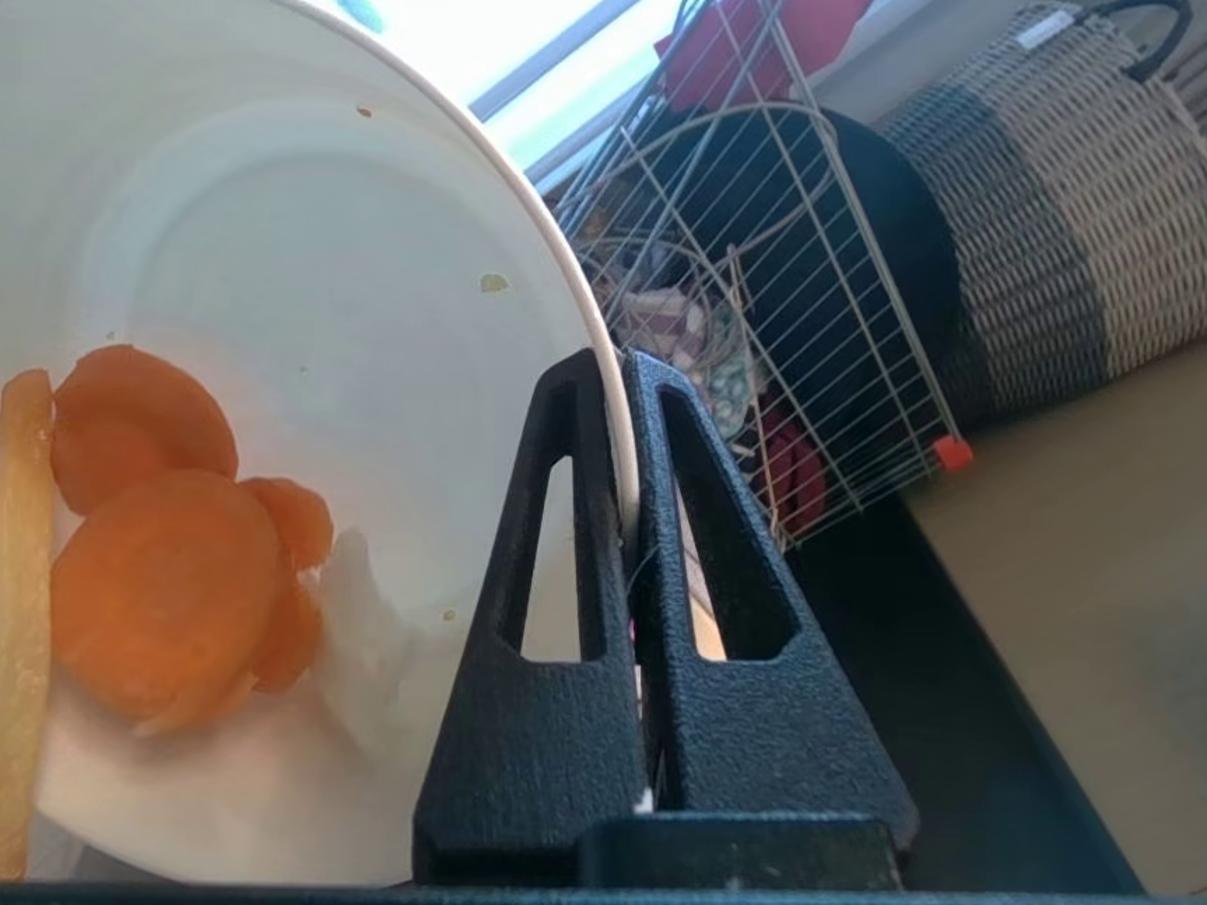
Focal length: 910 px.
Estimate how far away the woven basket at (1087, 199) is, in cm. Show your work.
Actual size ≈ 36.9 cm
Edges: (1012, 18), (1154, 359)
Apparent size = √((1154 − 1012)² + (359 − 18)²) = 369 px
Depth = focal length × actual size ÷ apparent size = 910 × 36.9 ÷ 369 = 91.0 cm
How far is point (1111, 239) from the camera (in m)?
0.826
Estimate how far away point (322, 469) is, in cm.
18.4
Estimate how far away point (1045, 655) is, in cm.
78.9
